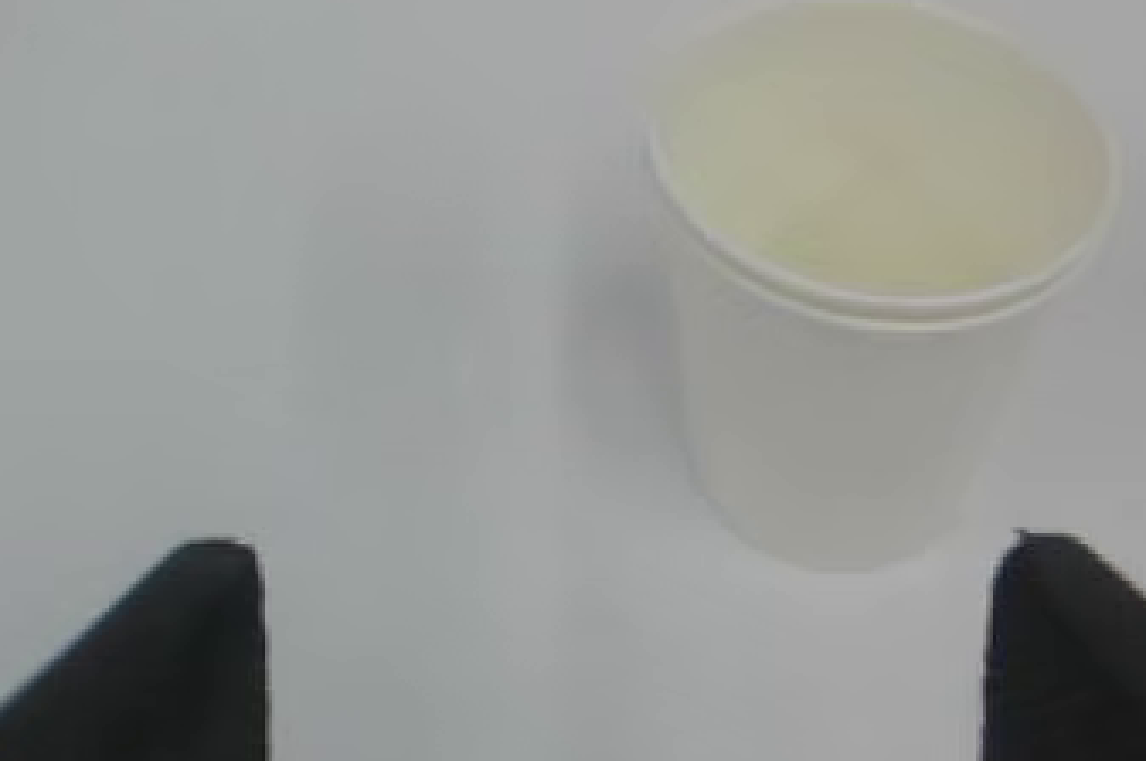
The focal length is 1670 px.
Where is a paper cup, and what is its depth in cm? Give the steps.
Pixel: (882, 181)
Edge pixels: (861, 1), (936, 535)
Size in the image = sqrt((936 - 861)^2 + (535 - 1)^2) = 539 px
Actual size ≈ 9.5 cm
Depth = focal length * actual size / size in the image = 1670 * 9.5 / 539 = 29.4 cm
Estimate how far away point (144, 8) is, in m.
0.419
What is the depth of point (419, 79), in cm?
40.0
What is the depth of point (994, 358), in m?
0.252
